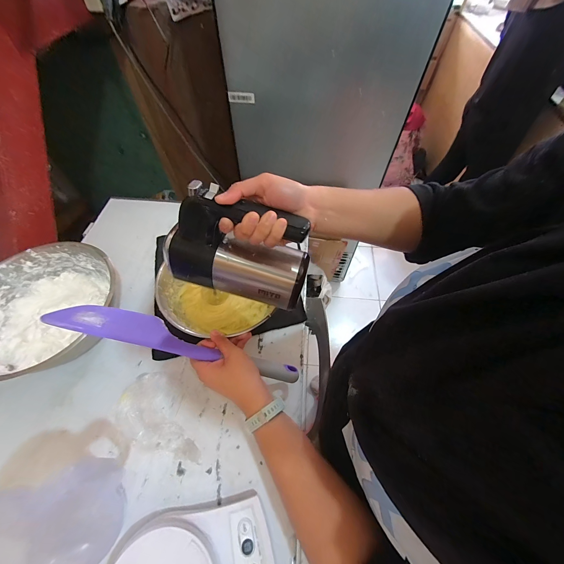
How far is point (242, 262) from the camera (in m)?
0.305
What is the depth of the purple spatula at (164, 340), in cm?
35.3
